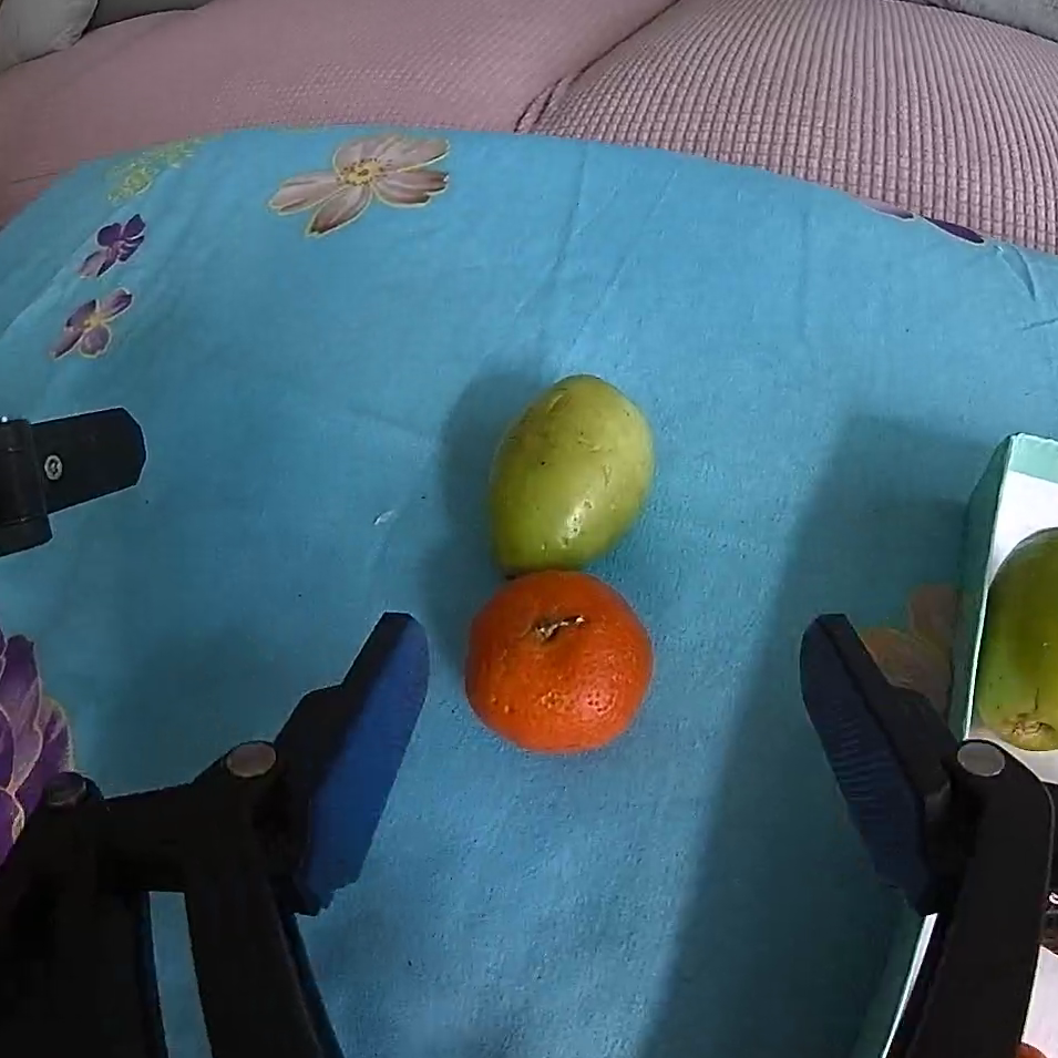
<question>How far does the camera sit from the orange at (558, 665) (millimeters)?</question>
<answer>122 mm.</answer>
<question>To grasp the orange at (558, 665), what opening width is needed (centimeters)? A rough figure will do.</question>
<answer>4 cm.</answer>
